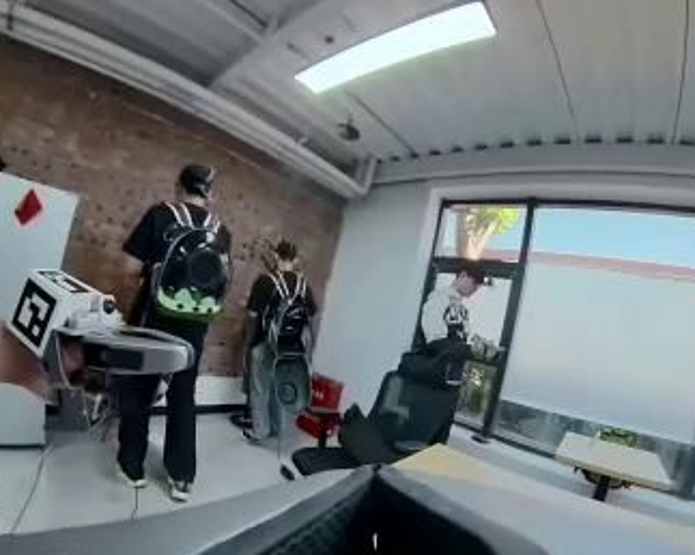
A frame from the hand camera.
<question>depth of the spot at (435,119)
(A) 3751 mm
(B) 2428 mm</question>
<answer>(B)</answer>
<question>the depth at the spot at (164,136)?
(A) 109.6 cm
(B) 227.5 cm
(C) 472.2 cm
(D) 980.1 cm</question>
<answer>(B)</answer>
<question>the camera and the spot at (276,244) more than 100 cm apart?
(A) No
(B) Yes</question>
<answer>(B)</answer>
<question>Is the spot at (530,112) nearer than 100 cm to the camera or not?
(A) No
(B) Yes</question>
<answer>(A)</answer>
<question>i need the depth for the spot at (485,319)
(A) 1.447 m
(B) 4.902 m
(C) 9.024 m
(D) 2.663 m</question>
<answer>(D)</answer>
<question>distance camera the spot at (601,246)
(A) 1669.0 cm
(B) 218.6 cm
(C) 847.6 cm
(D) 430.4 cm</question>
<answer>(B)</answer>
